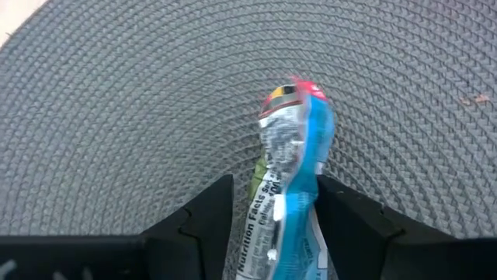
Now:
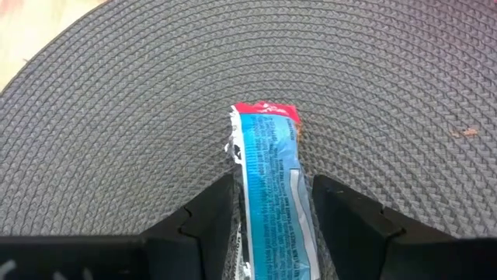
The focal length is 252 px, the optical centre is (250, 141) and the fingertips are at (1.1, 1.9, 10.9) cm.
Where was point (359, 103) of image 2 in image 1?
[363, 71]
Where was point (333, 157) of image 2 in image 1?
[335, 129]
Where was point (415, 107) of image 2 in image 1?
[422, 74]
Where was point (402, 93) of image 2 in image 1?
[409, 59]
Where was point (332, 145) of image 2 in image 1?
[334, 116]
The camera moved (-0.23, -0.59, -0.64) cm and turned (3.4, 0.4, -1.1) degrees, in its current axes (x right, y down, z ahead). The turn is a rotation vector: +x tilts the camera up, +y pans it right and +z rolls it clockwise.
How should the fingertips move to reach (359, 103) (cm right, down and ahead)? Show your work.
Match in image 1: (363, 71)
Lens distortion: small
With the camera's turn undone = (363, 71) rotated by (-3.4, -0.4, 1.1) degrees = (360, 89)
Parallax in y = 89 - 103 = -14 px
Pixels from centre = 89 - 141 = -52 px
Depth = (focal length * move down - pixels from centre * move ahead) / parallax = (252 * (-0.59) - (-52) * (-0.64)) / (-14) = (-148.68 - 33.28) / (-14) = -181.96 / (-14) = 13.0 cm
Right of the camera = (x - centre x) * depth / focal length = (359 - 250) * 13.0 / 252 = 5.6 cm
Down from the camera = (y - centre y) * depth / focal length = (103 - 141) * 13.0 / 252 = -2.0 cm
From the fingertips = (right, down, depth) - fingertips = (5.6, -2.0, 13.0) - (1.1, 1.9, 10.9) = (4.5, -3.9, 2.1) cm
Would closing now pinch that exact spot? no
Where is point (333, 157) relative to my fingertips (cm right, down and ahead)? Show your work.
Match in image 1: (335, 129)
Lens distortion: small, but the shift is too small to rely on once the turn is undone
Estimated depth ~ 12.1 cm
Right of the camera = (x - centre x) * depth / focal length = (333 - 250) * 12.1 / 252 = 4.0 cm
Down from the camera = (y - centre y) * depth / focal length = (157 - 141) * 12.1 / 252 = 0.8 cm
From the fingertips = (right, down, depth) - fingertips = (4.0, 0.8, 12.1) - (1.1, 1.9, 10.9) = (2.9, -1.1, 1.2) cm
Would closing now pinch that exact spot? maybe
